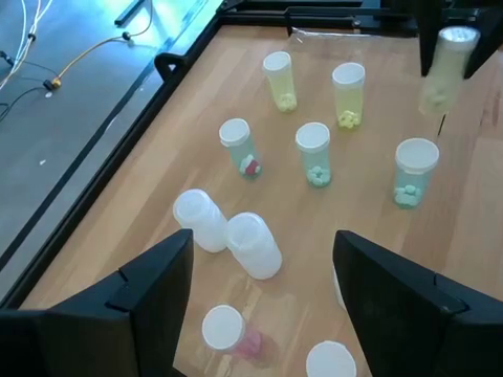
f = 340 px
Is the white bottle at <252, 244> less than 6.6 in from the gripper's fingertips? yep
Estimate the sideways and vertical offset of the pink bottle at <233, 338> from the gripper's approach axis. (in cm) It's 1.0 cm left and 9.7 cm down.
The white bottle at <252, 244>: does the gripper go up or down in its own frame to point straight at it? Move the gripper down.
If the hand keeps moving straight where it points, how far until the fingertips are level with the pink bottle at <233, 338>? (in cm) Roughly 6.5 cm ahead of the tips.
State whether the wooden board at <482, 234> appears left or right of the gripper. Confirmed: right.
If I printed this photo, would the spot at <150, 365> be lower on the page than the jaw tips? Yep.
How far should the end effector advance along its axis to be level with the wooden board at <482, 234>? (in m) Around 0.247 m to go.
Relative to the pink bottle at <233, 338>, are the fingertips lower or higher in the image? In the image, the fingertips appear higher than the pink bottle at <233, 338>.
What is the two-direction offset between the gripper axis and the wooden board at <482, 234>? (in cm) Shift 27.3 cm right and 12.0 cm down.
